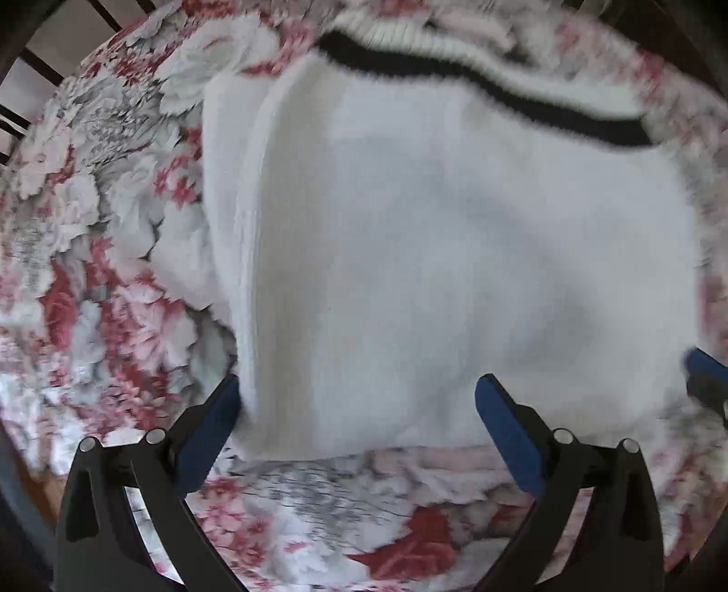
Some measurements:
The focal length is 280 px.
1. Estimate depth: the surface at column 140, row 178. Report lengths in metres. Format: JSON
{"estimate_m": 0.148}
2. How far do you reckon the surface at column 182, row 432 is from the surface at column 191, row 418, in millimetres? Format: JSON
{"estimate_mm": 8}
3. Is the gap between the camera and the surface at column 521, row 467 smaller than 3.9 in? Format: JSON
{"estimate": true}
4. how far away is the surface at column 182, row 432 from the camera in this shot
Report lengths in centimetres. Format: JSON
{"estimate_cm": 6.7}
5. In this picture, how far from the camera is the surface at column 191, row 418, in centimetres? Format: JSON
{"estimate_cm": 7.4}
